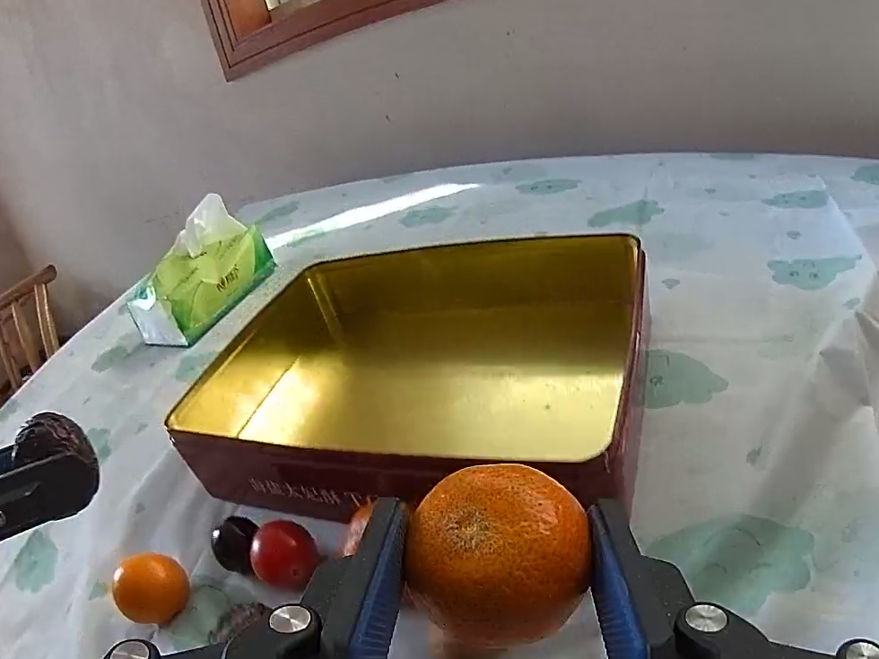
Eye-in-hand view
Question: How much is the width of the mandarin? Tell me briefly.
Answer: The real width of the mandarin is roughly 1.6 inches.

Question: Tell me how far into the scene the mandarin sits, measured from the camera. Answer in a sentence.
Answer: The distance from the camera to the mandarin is 4.0 inches.

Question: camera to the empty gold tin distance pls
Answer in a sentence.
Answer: The camera is separated from the empty gold tin by 12.9 inches.

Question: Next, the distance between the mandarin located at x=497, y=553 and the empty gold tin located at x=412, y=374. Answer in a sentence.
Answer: The vector from the mandarin to the empty gold tin has a length of 9.2 inches.

